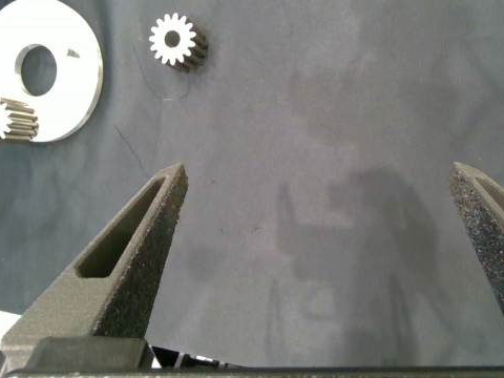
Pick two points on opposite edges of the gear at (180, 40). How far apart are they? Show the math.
True size ≈ 4.0 cm
Edge pixels: (161, 62), (194, 26)
Size in pixels = √((194 - 161)² + (62 - 26)²) = 49 px
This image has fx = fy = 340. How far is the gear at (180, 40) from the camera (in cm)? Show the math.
Distance from the camera = focal length × true size / size in pixels = 340 × 4.0 / 49 = 27.8 cm
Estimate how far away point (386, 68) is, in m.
0.273
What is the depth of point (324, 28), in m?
0.280
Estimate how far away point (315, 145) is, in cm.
28.7
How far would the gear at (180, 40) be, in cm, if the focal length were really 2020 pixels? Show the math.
Distance from the camera = focal length × true size / size in pixels = 2020 × 4.0 / 49 = 164.9 cm
